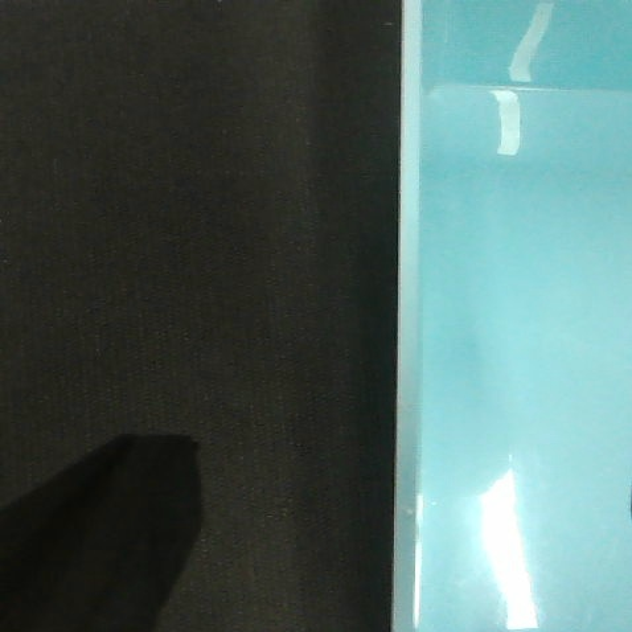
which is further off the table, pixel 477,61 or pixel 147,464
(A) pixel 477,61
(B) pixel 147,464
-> (B)
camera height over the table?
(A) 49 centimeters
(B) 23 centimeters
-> (B)
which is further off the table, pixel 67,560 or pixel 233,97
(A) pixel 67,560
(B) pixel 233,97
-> (A)
